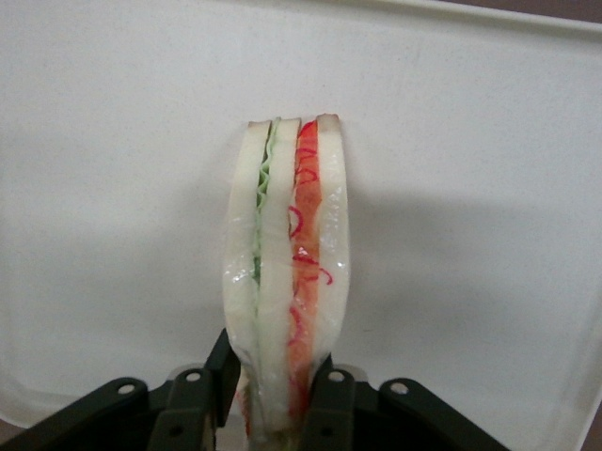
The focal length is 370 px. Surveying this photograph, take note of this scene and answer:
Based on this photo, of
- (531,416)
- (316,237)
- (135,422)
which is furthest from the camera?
(531,416)

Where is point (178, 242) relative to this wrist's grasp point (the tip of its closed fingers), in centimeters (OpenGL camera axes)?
(-5.9, 4.5, -4.4)

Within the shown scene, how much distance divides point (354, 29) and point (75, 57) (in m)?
0.140

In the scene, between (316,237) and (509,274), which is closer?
(316,237)

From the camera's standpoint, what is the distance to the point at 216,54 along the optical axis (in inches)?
7.10

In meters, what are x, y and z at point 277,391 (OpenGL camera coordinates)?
(-0.009, -0.054, -0.123)

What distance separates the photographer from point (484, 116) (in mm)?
185

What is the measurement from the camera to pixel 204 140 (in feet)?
0.629

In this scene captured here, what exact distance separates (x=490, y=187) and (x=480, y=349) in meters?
0.099

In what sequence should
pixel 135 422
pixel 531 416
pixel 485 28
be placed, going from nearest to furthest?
1. pixel 135 422
2. pixel 485 28
3. pixel 531 416

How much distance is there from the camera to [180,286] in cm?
21.4

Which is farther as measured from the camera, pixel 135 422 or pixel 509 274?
pixel 509 274

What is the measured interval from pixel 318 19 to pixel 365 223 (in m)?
0.105

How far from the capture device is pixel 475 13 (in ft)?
0.561

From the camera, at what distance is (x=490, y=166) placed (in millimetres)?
192

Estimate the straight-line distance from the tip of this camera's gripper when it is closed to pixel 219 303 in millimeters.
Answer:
66

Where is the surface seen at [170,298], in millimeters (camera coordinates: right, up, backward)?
(-79, -40, -217)

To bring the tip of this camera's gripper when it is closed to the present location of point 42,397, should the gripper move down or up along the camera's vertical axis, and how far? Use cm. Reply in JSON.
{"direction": "down", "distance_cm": 5.7}

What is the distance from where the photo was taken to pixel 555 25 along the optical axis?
172 mm

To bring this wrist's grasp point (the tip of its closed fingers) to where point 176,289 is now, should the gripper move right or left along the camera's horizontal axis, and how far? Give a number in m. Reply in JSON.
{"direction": "left", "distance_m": 0.063}

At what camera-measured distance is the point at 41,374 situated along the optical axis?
0.233m

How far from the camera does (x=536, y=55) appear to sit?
177 millimetres

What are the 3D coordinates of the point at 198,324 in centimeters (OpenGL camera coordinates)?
(-6.3, -5.7, -22.1)

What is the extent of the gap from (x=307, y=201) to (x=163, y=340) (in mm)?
145

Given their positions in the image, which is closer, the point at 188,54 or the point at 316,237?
the point at 316,237

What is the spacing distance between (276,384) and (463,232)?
136 millimetres

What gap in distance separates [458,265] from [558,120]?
0.294 feet
